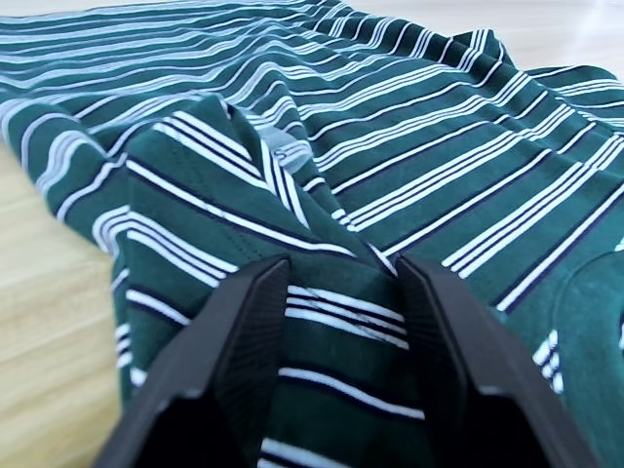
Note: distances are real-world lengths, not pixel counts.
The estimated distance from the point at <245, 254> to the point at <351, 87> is 147mm.
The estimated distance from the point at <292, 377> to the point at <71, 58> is 230mm.
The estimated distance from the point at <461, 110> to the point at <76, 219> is 213mm.
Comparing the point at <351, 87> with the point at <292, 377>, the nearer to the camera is the point at <292, 377>.
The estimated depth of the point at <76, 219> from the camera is 113mm.
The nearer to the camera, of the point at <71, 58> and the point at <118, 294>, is the point at <118, 294>.
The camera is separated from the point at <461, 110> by 188mm.
